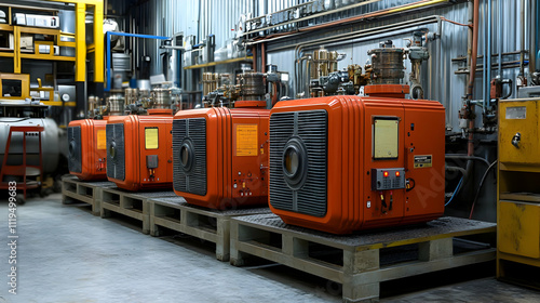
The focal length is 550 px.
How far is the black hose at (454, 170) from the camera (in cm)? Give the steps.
Edge pixels: (445, 166), (467, 173)
True size ~ 20.3 cm
Size in pixels = sqrt((467 - 445)**2 + (173 - 166)**2) = 23 px
Depth = focal length * true size / size in pixels = 550 * 20.3 / 23 = 485.4 cm
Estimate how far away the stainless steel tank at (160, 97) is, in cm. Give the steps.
Edge pixels: (161, 88), (161, 108)
True size ~ 28.3 cm
Size in pixels = 108 - 88 = 20 px
Depth = focal length * true size / size in pixels = 550 * 28.3 / 20 = 778.2 cm
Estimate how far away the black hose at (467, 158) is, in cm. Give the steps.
Edge pixels: (445, 154), (489, 162)
True size ~ 39.2 cm
Size in pixels = sqrt((489 - 445)**2 + (162 - 154)**2) = 45 px
Depth = focal length * true size / size in pixels = 550 * 39.2 / 45 = 479.1 cm
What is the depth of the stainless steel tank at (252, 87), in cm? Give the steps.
Edge pixels: (236, 83), (265, 83)
True size ~ 29.4 cm
Size in pixels = 265 - 236 = 29 px
Depth = focal length * true size / size in pixels = 550 * 29.4 / 29 = 557.6 cm
